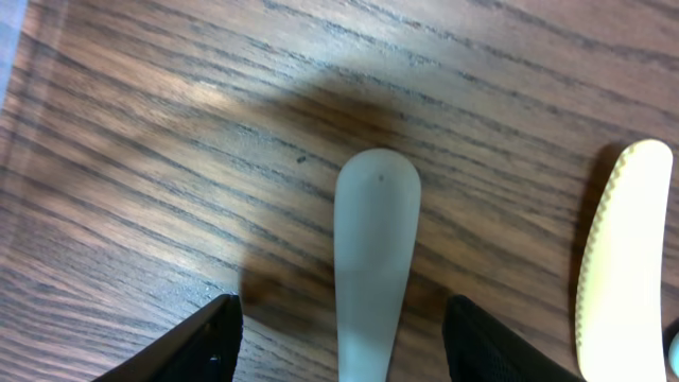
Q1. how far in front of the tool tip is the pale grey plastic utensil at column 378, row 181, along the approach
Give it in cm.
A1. approx. 1.5 cm

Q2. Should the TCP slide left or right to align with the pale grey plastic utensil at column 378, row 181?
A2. right

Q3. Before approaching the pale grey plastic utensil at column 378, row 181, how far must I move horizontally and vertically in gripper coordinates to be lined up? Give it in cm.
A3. 1.1 cm to the right, then 3.4 cm up

